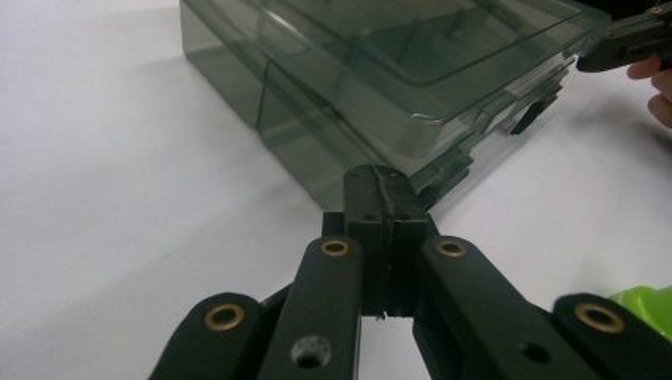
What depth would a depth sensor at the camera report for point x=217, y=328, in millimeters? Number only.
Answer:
53
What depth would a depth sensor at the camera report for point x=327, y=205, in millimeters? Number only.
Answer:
140
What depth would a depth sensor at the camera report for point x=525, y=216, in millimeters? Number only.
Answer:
179
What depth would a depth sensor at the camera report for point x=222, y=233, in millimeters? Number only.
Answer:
124
